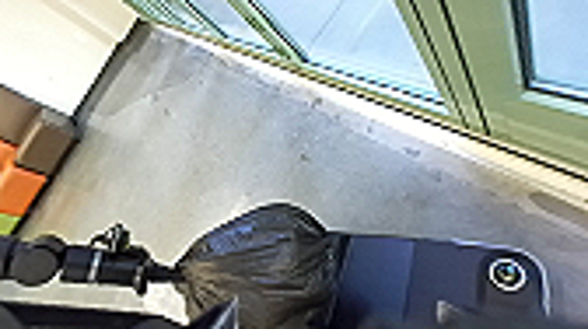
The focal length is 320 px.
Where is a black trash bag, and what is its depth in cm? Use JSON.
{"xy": [260, 260], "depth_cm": 58.0}
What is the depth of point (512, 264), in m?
0.554
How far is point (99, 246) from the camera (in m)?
0.603
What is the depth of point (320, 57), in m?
1.402
